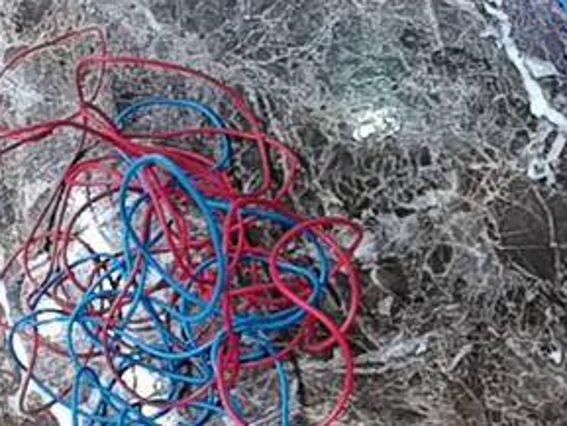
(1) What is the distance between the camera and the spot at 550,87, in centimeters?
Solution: 23.6 cm
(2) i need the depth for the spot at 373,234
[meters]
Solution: 0.237 m
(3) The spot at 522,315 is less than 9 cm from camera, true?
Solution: no
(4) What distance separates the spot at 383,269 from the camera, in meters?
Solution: 0.231 m
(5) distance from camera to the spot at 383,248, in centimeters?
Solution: 23.4 cm
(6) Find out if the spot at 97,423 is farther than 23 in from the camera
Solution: no
